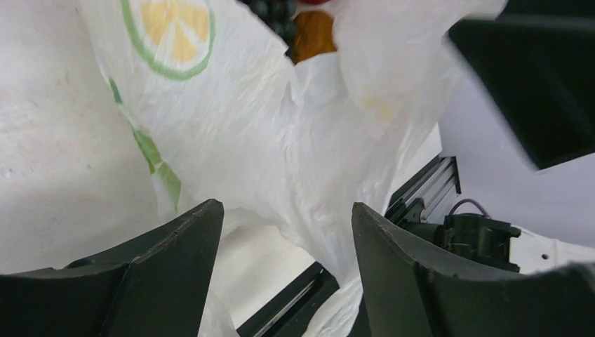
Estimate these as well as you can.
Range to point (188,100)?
153 millimetres.
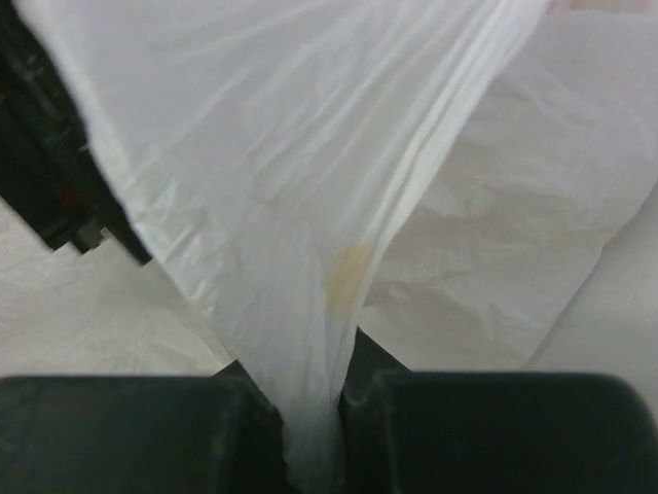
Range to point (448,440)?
30 millimetres.
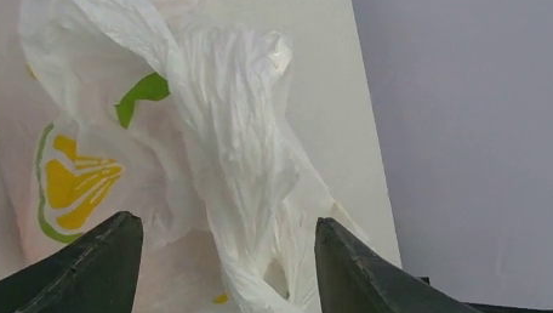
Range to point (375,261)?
107 millimetres.
